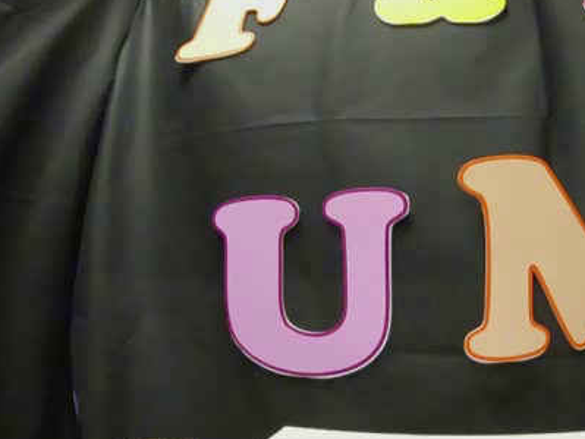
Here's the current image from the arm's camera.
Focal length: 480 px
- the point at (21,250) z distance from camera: 71.2 centimeters
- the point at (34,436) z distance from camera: 64.2 centimeters
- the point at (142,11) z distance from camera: 103.7 centimeters
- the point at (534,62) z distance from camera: 61.5 centimeters
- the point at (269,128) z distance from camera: 76.5 centimeters
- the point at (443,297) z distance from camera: 58.0 centimeters
